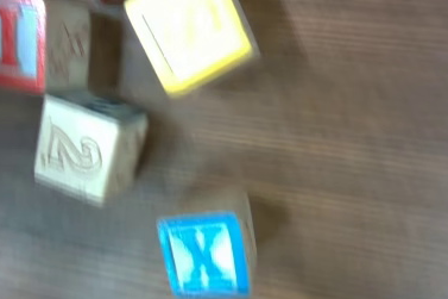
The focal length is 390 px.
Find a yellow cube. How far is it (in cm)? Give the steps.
Pixel: (184, 12)
Edges: (144, 49), (237, 3)
Apparent size = √((237 − 144)² + (49 − 3)²) = 104 px
Real size ≈ 3.0 cm
Distance = focal length × real size ÷ apparent size = 390 × 3.0 ÷ 104 = 11.2 cm
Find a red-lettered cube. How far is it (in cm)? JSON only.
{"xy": [29, 29], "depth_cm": 12.5}
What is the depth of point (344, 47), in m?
0.133
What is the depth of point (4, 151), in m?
0.177
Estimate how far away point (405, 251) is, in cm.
15.1
